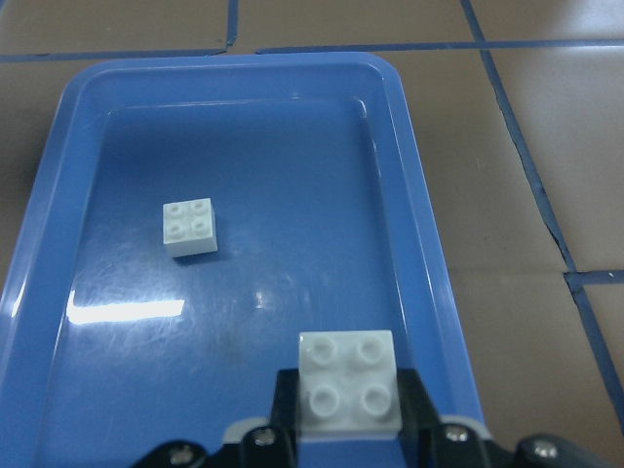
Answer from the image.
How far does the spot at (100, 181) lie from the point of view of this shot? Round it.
Estimated at 35cm.

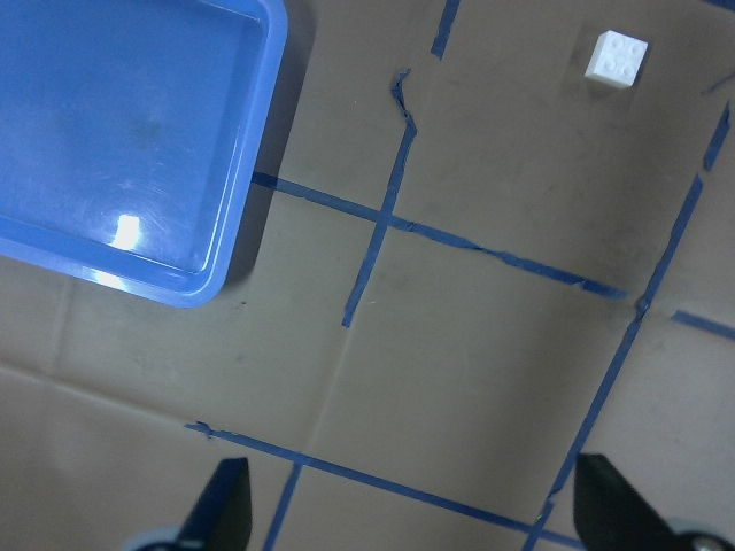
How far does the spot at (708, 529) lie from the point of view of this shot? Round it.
Estimated at 51cm.

